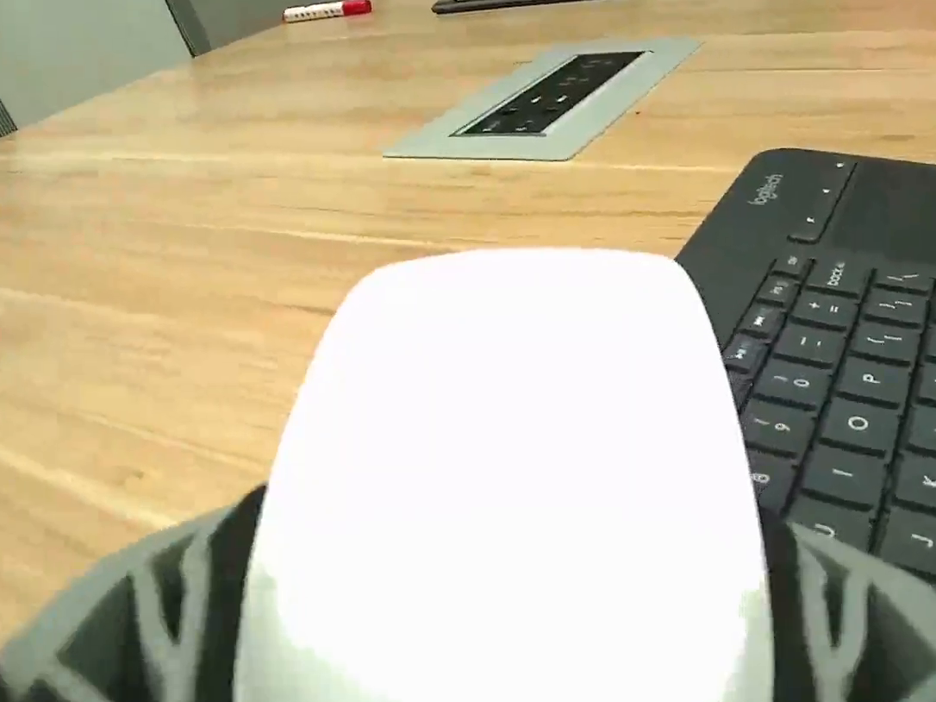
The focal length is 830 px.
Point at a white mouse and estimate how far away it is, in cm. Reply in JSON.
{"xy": [508, 622], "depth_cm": 9.2}
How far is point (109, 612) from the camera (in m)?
0.09
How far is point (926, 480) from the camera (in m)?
0.17
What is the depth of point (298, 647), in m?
0.09
